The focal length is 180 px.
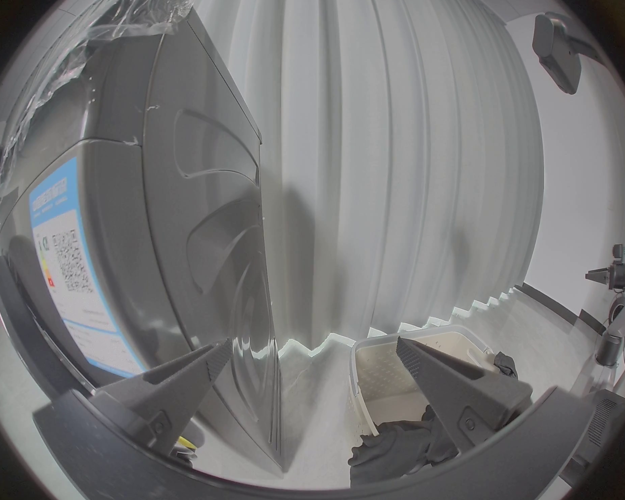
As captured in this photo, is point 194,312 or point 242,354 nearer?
point 194,312

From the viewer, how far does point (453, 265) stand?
78.8 cm

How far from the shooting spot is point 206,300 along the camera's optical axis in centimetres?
12.1

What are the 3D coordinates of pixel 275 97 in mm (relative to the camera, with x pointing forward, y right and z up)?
(473, -124, 518)

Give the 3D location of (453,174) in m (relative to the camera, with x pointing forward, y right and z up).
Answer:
(0.603, 0.614, 0.329)

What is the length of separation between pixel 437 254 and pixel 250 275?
2.706 ft

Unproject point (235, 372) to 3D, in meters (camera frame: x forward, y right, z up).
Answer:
(0.156, -0.083, -0.132)

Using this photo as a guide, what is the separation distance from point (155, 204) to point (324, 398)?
2.484ft

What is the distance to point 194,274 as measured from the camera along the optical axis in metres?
0.106

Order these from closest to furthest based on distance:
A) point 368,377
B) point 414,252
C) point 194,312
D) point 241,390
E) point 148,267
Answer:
point 148,267 < point 194,312 < point 241,390 < point 368,377 < point 414,252

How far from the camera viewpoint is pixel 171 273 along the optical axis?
80 mm

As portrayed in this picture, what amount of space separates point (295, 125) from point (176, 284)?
2.005ft

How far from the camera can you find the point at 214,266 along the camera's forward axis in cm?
14.0

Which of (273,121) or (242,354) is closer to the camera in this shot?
(242,354)

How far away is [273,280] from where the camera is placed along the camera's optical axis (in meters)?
0.619

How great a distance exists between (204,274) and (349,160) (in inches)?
24.82

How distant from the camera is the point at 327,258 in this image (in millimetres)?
660

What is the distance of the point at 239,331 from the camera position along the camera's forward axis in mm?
191

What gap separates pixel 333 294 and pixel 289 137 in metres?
0.644

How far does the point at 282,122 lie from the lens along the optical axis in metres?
0.528

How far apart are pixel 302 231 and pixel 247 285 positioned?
378 mm

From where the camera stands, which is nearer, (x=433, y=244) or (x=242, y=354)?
(x=242, y=354)

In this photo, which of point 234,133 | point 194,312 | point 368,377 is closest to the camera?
point 194,312
